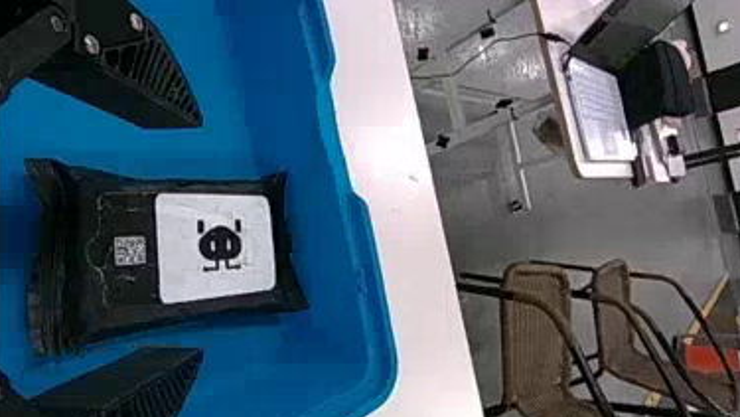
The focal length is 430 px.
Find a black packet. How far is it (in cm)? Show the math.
Position in the image: (164, 251)
Edge pixels: (35, 257), (288, 254)
Span in pixels = sqrt((288 - 35)^2 + (257 - 254)^2) = 253 px
Physical span: about 13.2 cm
Depth = focal length * physical span / span in pixels = 430 * 13.2 / 253 = 22.4 cm
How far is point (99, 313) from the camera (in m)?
0.183
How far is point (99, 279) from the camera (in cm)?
18.4
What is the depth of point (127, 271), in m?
0.191
